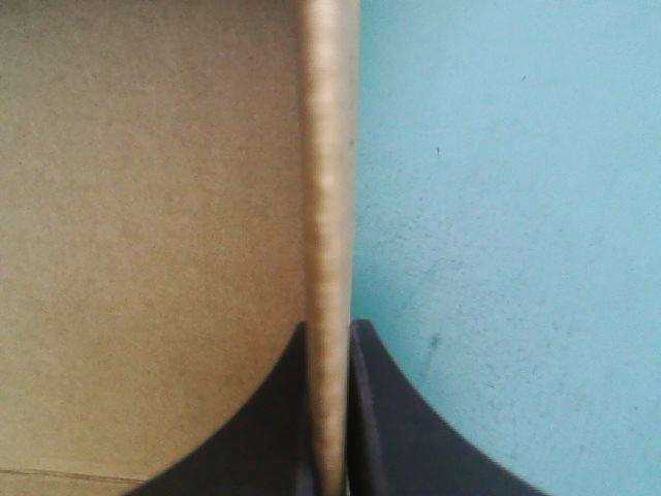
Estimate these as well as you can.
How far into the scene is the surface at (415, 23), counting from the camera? approximately 17.1 inches
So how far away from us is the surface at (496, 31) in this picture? approximately 16.7 inches
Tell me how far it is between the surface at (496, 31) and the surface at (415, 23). approximately 2.6 inches
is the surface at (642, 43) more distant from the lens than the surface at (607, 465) yes
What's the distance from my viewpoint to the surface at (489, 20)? approximately 16.8 inches
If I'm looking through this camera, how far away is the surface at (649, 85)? approximately 15.5 inches
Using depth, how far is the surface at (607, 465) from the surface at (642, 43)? approximately 12.3 inches
